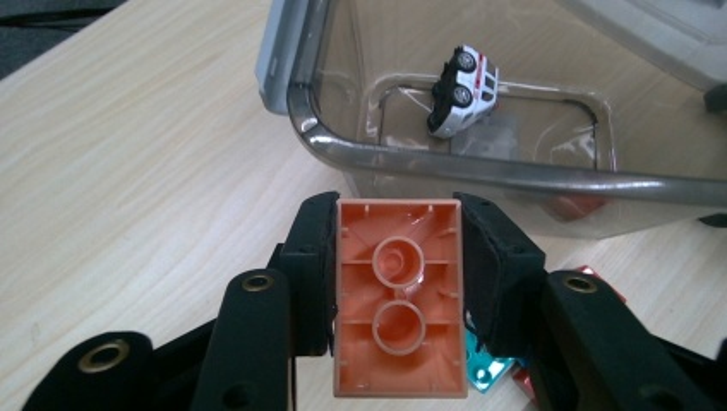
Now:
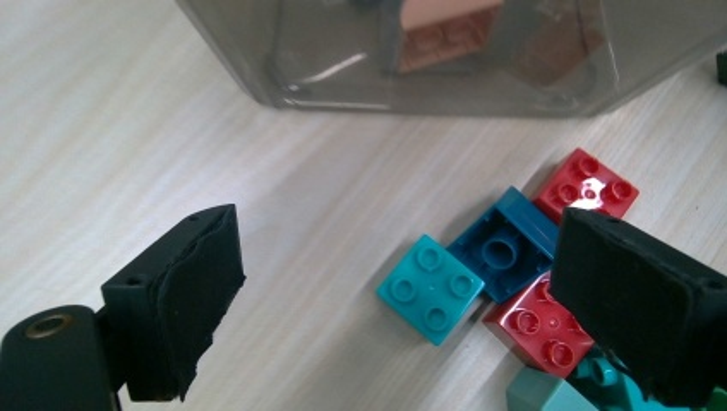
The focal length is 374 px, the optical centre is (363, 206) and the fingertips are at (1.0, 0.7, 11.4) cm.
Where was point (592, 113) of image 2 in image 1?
[599, 237]
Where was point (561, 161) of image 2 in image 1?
[575, 267]
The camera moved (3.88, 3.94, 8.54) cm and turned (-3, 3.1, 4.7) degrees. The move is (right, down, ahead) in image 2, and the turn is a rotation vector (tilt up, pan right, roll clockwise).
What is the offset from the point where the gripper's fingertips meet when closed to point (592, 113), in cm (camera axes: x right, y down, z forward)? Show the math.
Same point in image 1: (599, 237)
Lens distortion: small
Without the rotation = (599, 237) rotated by (3, -3.1, -4.7) degrees = (572, 199)
Disparity in y = 199 - 113 = 86 px
Pixels from centre = 199 - 206 = -7 px
Depth = (focal length * move down - pixels from centre * move ahead) / disparity = (374 * 3.94 - (-7) * 8.54) / 86 = (1473.56 - (-59.78)) / 86 = 1533.34 / 86 = 17.8 cm
Right of the camera = (x - centre x) * depth / focal length = (592 - 363) * 17.8 / 374 = 10.9 cm
Down from the camera = (y - centre y) * depth / focal length = (113 - 206) * 17.8 / 374 = -4.4 cm
From the fingertips = (right, down, depth) - fingertips = (10.9, -4.4, 17.8) - (1.0, 0.7, 11.4) = (9.9, -5.1, 6.4) cm
Between the fingers? no
